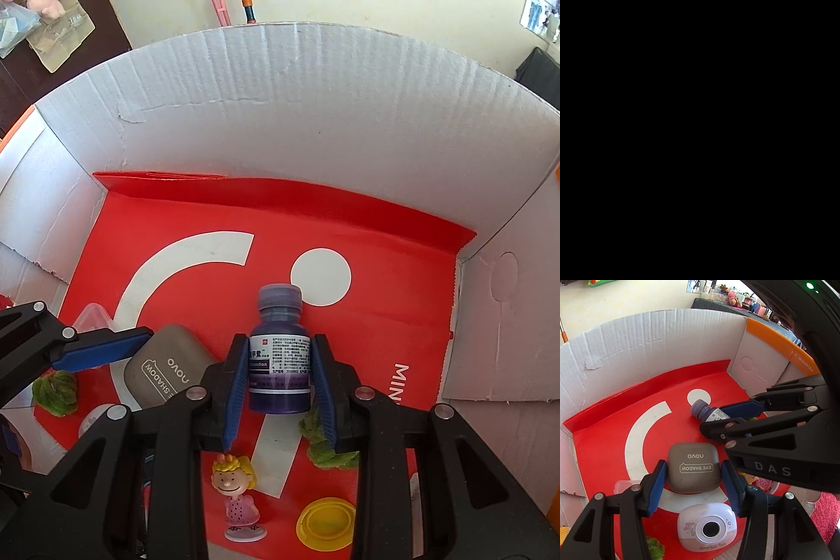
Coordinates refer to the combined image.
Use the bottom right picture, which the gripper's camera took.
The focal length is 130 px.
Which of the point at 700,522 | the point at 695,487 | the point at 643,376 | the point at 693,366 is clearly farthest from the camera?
the point at 693,366

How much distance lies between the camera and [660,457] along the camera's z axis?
0.123 metres

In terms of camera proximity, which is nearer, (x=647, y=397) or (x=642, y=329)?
(x=642, y=329)

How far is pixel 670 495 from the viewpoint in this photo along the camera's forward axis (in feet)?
0.345

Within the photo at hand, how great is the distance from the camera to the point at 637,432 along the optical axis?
130 millimetres

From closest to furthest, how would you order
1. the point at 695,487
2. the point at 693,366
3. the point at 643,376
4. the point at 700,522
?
1. the point at 700,522
2. the point at 695,487
3. the point at 643,376
4. the point at 693,366

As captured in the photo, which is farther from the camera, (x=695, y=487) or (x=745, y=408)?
(x=745, y=408)

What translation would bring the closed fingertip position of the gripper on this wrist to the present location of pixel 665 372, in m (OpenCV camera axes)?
(-0.031, -0.096, 0.011)

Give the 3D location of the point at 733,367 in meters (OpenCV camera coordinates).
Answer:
(0.056, -0.085, 0.200)

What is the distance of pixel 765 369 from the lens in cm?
16.0

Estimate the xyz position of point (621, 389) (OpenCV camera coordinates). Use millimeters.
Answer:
(-83, -34, 121)

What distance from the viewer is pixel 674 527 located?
89 mm

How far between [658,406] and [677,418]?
0.091ft

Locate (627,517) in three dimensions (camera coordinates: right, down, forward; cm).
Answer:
(-3.7, 5.0, 4.6)

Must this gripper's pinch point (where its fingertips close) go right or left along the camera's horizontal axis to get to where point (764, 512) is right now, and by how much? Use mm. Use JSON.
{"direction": "right", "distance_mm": 44}

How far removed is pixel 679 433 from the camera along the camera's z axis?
13.9 centimetres

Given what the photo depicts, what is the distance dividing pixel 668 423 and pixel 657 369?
0.060 m

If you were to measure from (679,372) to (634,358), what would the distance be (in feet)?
0.200

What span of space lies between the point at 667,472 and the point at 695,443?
0.125 ft

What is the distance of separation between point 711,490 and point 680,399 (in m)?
0.110

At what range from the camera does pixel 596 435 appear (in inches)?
4.57

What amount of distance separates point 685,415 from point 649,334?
9.5 cm

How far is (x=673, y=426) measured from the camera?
0.142 meters

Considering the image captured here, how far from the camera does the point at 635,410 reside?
0.464 feet

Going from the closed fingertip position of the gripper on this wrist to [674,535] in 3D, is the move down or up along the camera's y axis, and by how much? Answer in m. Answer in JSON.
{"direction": "down", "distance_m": 0.063}

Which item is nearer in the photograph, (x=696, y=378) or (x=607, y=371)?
(x=607, y=371)

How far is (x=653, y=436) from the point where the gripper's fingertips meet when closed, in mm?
48
